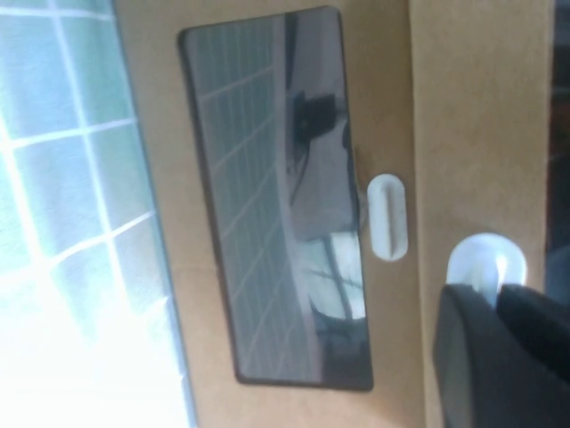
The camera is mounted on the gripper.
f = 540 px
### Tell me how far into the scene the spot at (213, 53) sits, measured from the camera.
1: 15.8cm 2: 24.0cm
2: 24.0cm

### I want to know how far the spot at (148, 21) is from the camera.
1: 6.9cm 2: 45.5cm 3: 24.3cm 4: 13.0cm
3: 24.3cm

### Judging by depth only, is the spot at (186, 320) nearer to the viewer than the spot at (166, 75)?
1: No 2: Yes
1: No

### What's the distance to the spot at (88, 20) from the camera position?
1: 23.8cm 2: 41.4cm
1: 23.8cm

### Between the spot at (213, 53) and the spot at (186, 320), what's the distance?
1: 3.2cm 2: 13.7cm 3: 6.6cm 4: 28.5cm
2: 13.7cm

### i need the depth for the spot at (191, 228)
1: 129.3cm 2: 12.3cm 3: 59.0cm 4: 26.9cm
4: 26.9cm

